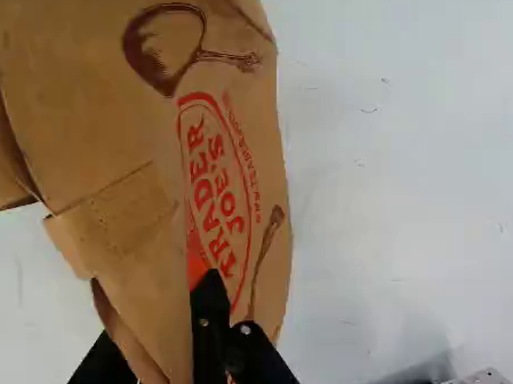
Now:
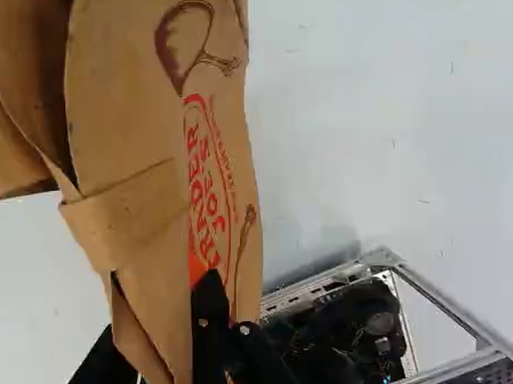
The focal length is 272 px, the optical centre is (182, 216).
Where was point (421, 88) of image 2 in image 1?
out of view
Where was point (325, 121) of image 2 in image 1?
[413, 202]
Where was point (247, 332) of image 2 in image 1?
on the gripper
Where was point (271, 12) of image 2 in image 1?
[344, 63]
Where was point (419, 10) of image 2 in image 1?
out of view
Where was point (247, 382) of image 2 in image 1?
on the gripper
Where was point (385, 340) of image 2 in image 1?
out of view
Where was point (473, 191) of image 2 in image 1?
out of view
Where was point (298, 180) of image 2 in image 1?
[374, 276]
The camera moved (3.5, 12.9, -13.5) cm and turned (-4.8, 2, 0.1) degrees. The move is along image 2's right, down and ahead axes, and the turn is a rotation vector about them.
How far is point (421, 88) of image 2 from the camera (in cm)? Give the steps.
In image 1: out of view, so can't triangulate
Depth by eye: about 49.4 cm
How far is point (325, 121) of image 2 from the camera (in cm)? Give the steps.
In image 1: (413, 202)
Lens distortion: small
Without the rotation = (413, 202) rotated by (4.8, -2, -0.1) degrees = (399, 179)
Shift in x = 399 - 325 = 74 px
Pixels from centre = 399 - 182 = 217 px
Depth = (focal length * move right - pixels from centre * move ahead) / shift = (272 * 3.5 - 217 * (-13.5)) / 74 = (952 - (-2929.5)) / 74 = 3881.5 / 74 = 52.5 cm
